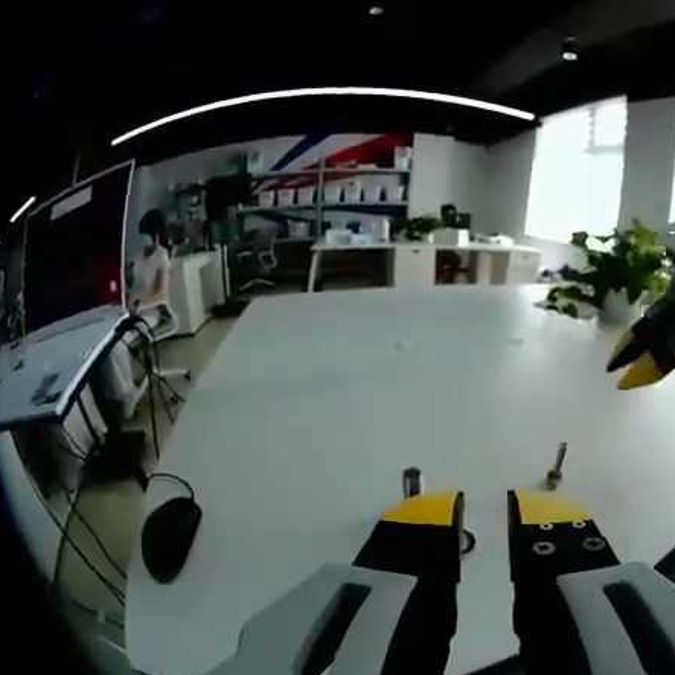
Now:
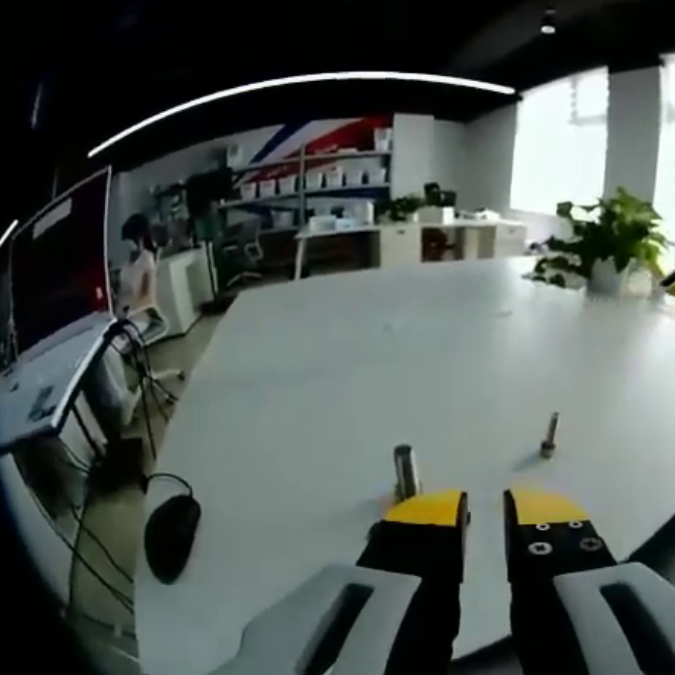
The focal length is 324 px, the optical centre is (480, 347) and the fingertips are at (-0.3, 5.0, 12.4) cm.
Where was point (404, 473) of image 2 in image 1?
[411, 493]
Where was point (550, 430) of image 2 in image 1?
[558, 460]
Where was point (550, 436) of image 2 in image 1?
[558, 466]
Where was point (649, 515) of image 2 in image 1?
[651, 544]
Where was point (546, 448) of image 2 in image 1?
[552, 478]
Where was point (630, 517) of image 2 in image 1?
[633, 546]
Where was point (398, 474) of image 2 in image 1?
[405, 494]
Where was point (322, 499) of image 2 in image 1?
[327, 511]
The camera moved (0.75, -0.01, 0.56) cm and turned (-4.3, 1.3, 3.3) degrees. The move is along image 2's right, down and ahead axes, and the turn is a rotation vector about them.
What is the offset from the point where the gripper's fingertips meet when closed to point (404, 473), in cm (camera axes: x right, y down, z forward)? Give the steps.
Same point in image 1: (411, 493)
Lens distortion: too large to triangulate
Estimated depth: about 27.4 cm
Right of the camera: about -7.0 cm
Down from the camera: about 11.5 cm
Offset = (right, down, depth) - fingertips = (-7.0, 11.5, 27.4) - (-0.3, 5.0, 12.4) = (-6.7, 6.5, 15.0) cm
Between the fingers? no
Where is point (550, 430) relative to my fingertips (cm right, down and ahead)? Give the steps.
Same point in image 1: (558, 460)
Lens distortion: small
Corrected for the turn = (558, 460) rotated by (4.3, -1.3, -3.3) degrees = (554, 429)
Disparity in x = 554 - 550 = 4 px, too small to triangulate
Estimated depth: about 35.1 cm
Right of the camera: about 7.9 cm
Down from the camera: about 9.3 cm
Offset = (right, down, depth) - fingertips = (7.9, 9.3, 35.1) - (-0.3, 5.0, 12.4) = (8.2, 4.3, 22.7) cm
Between the fingers? no
